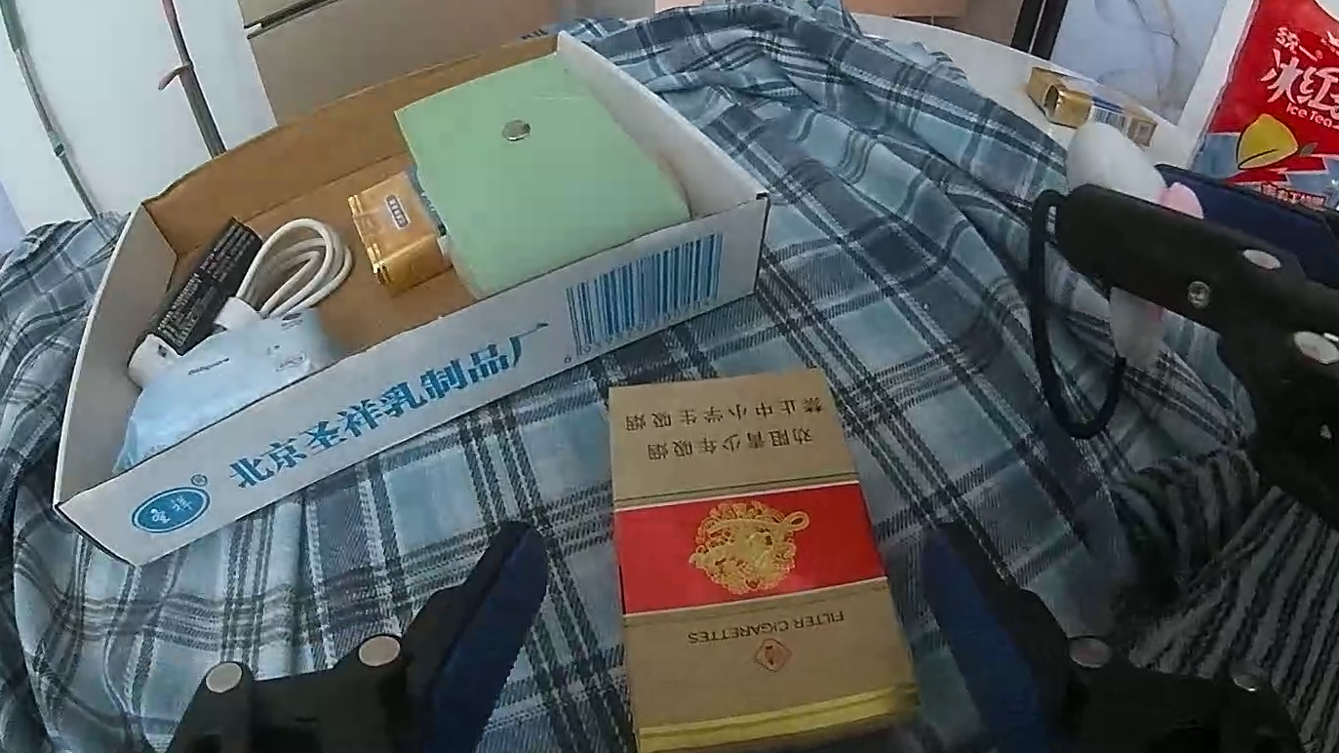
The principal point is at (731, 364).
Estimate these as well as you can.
Q: Tell me the coordinates of the green pouch in the camera's frame of reference, where the axes are x right, y up, z backward, in inches.
A: [-2.5, 2.4, -6.8]
Q: Give the position of the soft blue face mask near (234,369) in the camera frame (x right, y up, z backward), in inches.
A: [-5.5, 0.0, -4.9]
